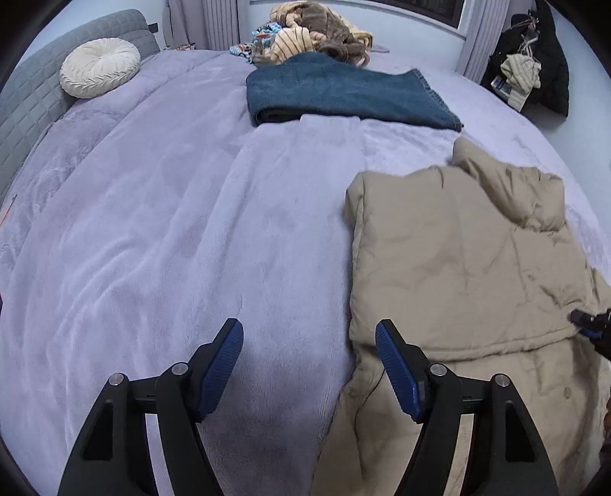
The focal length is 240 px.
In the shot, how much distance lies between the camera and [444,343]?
0.149 m

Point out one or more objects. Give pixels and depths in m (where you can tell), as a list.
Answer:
- grey quilted headboard (23,107)
- round white cushion (99,68)
- beige puffer jacket (458,260): 0.182 m
- lavender bedspread (172,228): 0.210 m

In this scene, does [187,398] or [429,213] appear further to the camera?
[429,213]

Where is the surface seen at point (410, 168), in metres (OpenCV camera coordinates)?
(0.147, -0.132, 0.296)

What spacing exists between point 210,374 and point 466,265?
21.2 centimetres

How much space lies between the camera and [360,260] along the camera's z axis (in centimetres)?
17.8

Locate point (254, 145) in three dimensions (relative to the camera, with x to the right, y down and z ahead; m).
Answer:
(-0.069, -0.149, 0.276)

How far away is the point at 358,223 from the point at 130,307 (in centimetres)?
21.5

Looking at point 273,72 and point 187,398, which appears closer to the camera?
point 187,398

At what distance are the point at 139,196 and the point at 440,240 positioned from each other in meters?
0.335

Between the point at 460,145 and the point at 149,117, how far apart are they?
1.805 feet

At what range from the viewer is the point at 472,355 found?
14.3 centimetres

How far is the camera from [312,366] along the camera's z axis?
161 millimetres

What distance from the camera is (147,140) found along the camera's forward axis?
0.939ft

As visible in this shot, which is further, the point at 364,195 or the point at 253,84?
the point at 253,84

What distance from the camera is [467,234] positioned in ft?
0.633

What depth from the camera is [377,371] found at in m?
0.148

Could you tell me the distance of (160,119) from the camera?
1.033 ft
